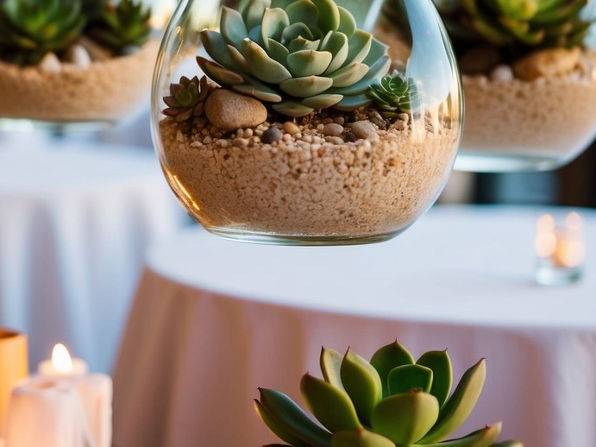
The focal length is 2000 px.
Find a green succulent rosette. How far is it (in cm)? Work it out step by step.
Position in the image: (294, 53)
Endpoints: (202, 39), (386, 66)
Size in pixels = √((386 − 202)² + (66 − 39)²) = 186 px
Physical size ≈ 7.4 cm
Depth = focal length × physical size / size in pixels = 2000 × 7.4 / 186 = 79.6 cm
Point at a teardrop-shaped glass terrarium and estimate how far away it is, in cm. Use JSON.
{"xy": [307, 55], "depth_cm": 78.7}
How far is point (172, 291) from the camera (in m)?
1.24
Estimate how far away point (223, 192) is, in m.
0.82
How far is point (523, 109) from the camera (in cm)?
108.0
